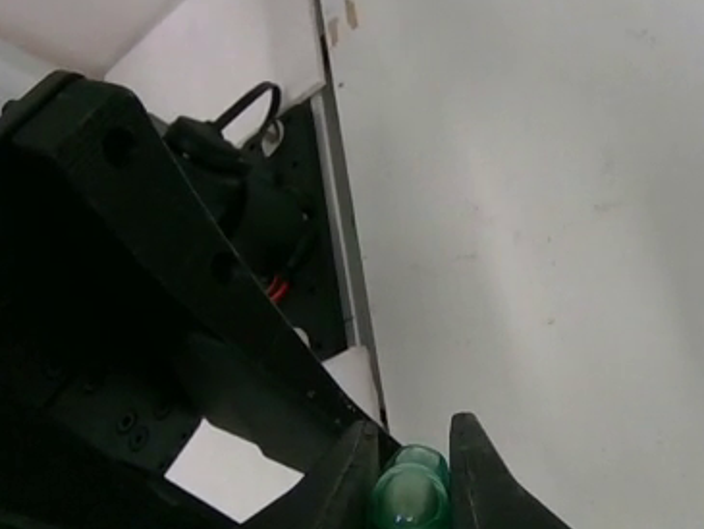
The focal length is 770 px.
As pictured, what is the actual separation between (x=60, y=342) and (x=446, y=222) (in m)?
0.33

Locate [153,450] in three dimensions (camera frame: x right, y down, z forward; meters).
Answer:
(-0.042, 0.040, 0.164)

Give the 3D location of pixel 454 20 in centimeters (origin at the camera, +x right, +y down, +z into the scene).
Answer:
(6.6, -15.6, 49.9)

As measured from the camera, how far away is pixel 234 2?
0.68 m

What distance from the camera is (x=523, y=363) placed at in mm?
388

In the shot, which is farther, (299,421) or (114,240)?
(299,421)

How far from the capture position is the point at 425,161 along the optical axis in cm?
48.0

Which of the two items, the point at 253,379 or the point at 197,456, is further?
the point at 197,456

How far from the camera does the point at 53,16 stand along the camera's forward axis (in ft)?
2.49

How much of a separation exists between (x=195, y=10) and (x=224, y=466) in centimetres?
41.6

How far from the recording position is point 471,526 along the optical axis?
0.287ft

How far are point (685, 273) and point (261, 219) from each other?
26.1cm

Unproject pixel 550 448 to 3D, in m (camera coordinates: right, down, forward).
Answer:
(0.098, 0.091, 0.363)

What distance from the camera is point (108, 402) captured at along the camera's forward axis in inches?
6.18

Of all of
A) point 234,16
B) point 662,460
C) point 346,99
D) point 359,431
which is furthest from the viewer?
point 234,16

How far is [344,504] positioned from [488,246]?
34.0cm

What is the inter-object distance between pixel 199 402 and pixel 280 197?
34.4 cm

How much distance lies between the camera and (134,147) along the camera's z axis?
0.499 ft

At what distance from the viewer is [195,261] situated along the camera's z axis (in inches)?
6.29

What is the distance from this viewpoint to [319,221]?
20.52 inches

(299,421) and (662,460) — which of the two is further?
(662,460)

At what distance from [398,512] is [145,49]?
2.381 feet

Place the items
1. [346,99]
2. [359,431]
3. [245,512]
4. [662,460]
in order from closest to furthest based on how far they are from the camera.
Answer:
1. [359,431]
2. [662,460]
3. [245,512]
4. [346,99]
